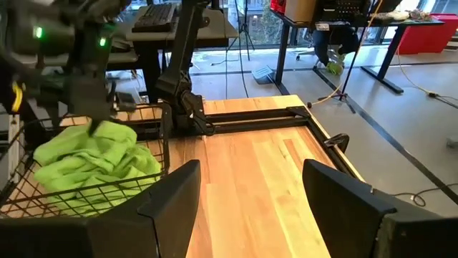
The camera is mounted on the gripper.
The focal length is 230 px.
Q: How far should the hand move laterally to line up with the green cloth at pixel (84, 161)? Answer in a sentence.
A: Measured sideways from the fingers, the position of the green cloth at pixel (84, 161) is 0.284 metres left.
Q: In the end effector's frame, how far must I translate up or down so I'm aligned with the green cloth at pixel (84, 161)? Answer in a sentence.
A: The gripper's vertical error to the green cloth at pixel (84, 161), expressed in its own frame, is 0.148 metres down.
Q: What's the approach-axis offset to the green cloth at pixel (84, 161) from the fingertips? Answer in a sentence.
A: The green cloth at pixel (84, 161) lies ahead of the gripper tips, along the gripper axis, by 0.277 metres.
